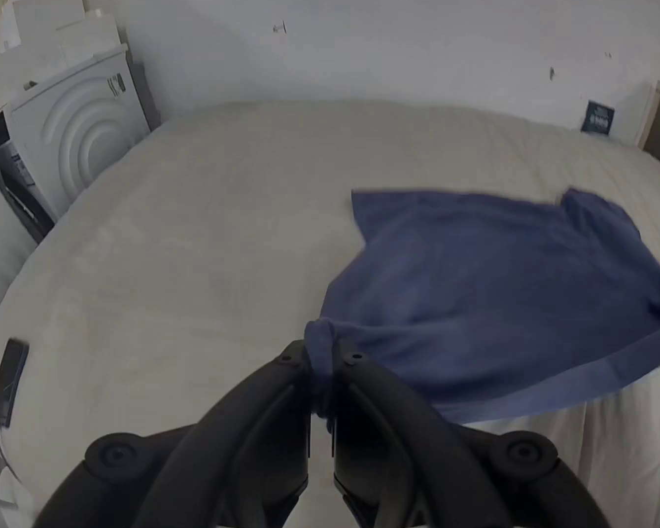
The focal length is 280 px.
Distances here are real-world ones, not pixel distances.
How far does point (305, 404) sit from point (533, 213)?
0.465 meters

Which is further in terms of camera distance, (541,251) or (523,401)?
(541,251)

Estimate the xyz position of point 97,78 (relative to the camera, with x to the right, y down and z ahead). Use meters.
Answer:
(-0.776, -0.588, 0.566)

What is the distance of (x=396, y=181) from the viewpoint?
0.469m

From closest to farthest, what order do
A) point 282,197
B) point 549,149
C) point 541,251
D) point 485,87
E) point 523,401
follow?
1. point 523,401
2. point 541,251
3. point 282,197
4. point 549,149
5. point 485,87

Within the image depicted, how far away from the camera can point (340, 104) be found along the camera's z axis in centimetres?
74.4

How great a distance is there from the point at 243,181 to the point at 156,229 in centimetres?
18.5

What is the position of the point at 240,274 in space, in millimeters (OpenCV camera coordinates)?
(-117, 15, 357)

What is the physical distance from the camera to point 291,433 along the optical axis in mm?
80

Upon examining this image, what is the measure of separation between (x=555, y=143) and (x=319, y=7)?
0.832 m

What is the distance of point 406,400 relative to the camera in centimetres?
7.3

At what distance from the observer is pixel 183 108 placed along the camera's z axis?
0.943m

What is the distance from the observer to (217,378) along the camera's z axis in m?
0.271

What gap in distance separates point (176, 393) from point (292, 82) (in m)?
0.967

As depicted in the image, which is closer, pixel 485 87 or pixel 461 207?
pixel 461 207

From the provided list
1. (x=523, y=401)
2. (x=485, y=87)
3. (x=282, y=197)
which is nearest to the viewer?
(x=523, y=401)

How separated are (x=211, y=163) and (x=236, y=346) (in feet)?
1.412

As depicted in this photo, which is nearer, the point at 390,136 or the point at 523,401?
the point at 523,401

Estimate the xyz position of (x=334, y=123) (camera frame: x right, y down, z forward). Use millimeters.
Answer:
(15, -357, 651)

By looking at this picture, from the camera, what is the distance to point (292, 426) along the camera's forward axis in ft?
0.265

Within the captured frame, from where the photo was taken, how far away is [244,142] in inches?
23.77

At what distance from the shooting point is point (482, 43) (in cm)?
62.1

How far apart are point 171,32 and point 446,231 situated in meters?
1.145
